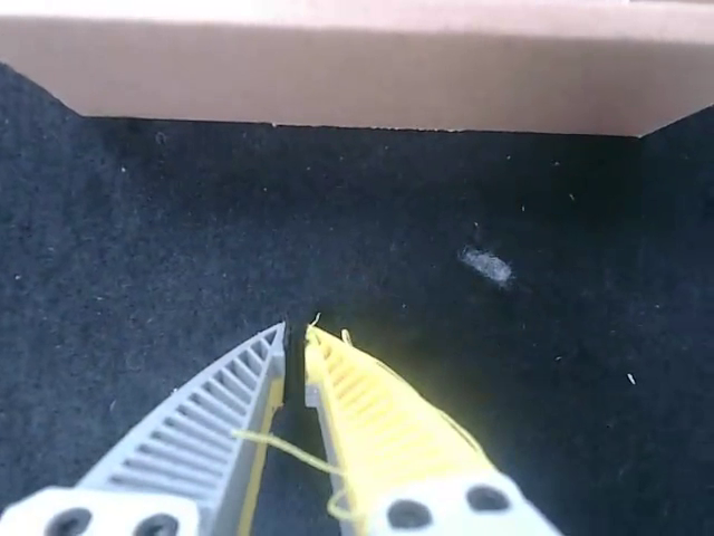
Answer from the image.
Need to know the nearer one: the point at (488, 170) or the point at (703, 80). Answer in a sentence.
Checking the point at (488, 170) against the point at (703, 80), the one with less depth is the point at (703, 80).
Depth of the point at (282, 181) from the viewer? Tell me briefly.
The depth of the point at (282, 181) is 14.5 centimetres.
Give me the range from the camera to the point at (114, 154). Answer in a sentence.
From the viewpoint of this photo, the point at (114, 154) is 14.6 centimetres away.
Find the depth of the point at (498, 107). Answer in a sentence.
The range from the camera to the point at (498, 107) is 12.6 centimetres.
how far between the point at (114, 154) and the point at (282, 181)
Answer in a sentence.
The actual distance between the point at (114, 154) and the point at (282, 181) is close to 4.9 centimetres.
